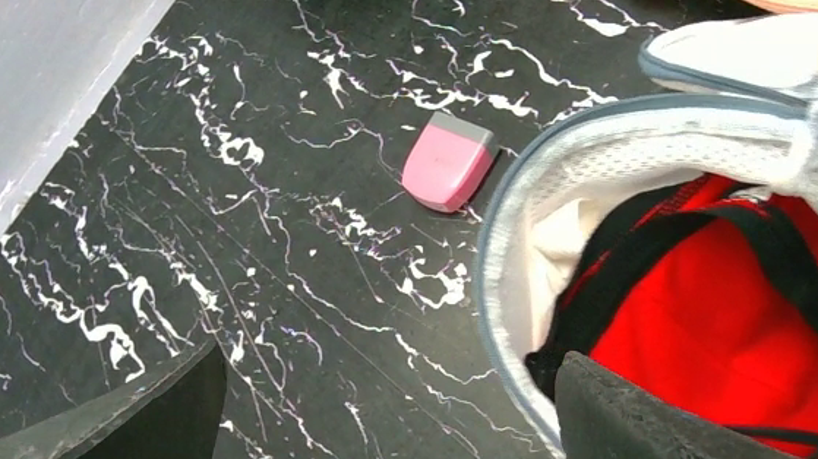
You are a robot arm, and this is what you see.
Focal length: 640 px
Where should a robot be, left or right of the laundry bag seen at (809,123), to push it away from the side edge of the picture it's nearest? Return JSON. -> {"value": "right"}
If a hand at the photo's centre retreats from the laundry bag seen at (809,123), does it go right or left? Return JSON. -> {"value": "left"}
